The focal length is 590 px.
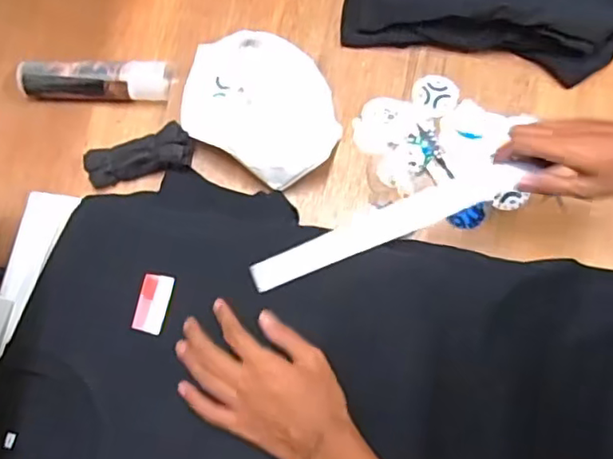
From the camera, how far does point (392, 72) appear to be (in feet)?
2.508

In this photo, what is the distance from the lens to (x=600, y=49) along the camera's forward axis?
0.729 m

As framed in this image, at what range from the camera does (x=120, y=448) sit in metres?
0.558

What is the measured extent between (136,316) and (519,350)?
41.9 cm

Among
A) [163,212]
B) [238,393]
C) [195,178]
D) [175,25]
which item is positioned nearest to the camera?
[238,393]

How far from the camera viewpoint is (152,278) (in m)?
0.585

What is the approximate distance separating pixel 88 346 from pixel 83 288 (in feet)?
0.182

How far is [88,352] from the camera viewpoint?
1.867ft

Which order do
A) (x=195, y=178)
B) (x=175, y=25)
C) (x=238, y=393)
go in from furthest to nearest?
(x=175, y=25) → (x=195, y=178) → (x=238, y=393)

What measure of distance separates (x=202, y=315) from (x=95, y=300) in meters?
0.103

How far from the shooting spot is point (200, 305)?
58.2 centimetres

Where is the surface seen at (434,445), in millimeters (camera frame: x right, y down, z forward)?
(144, 243, 668)

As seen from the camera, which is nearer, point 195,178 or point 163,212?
point 163,212

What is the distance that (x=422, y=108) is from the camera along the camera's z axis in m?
0.747

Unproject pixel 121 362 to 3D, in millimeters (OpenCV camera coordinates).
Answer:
(-178, 129, 571)

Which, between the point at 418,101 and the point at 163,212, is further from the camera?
the point at 418,101

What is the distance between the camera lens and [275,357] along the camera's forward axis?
0.525 meters

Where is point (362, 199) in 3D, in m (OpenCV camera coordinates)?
(0.068, -0.036, 0.712)

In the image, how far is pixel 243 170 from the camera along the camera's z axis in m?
0.715

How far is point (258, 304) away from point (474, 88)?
0.413 meters

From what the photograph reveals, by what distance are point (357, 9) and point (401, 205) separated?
0.304m

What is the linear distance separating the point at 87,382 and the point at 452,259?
0.390 m

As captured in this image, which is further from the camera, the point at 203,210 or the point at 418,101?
the point at 418,101
